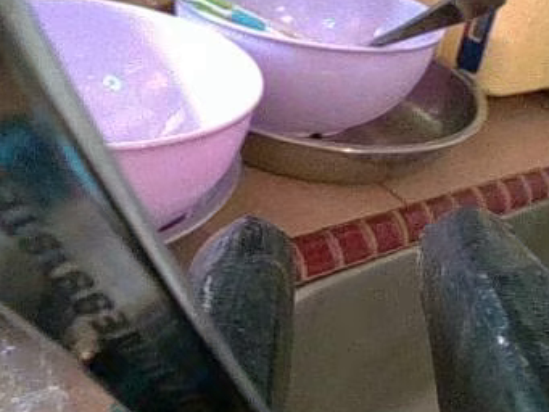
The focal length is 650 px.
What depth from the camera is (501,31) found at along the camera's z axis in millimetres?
368

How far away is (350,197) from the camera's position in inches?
12.14

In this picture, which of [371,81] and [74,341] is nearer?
[74,341]

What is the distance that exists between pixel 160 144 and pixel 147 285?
13.9 cm

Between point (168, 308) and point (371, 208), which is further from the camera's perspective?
point (371, 208)

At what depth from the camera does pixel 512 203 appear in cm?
34.3

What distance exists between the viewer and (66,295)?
0.054 m

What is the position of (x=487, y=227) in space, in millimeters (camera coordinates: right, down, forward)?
(28, 3, 83)

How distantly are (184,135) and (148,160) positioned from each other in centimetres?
1.3

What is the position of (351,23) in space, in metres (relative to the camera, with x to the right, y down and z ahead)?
(0.046, -0.109, 0.381)

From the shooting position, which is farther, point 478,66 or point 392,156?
point 478,66

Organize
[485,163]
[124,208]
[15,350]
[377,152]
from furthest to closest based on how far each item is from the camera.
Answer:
1. [485,163]
2. [377,152]
3. [15,350]
4. [124,208]

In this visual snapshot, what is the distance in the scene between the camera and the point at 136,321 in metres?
0.056

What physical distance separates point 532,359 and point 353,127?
0.915 feet

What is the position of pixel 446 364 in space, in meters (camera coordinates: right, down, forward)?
(0.021, 0.019, 0.077)

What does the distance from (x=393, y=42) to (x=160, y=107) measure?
0.105 m

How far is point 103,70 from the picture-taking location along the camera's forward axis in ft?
0.919

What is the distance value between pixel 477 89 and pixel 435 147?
0.090m

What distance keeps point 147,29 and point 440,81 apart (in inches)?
7.17

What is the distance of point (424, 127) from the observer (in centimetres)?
35.7

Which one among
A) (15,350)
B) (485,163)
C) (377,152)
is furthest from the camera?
(485,163)

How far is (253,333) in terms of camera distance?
72 mm

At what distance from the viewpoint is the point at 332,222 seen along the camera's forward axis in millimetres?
290
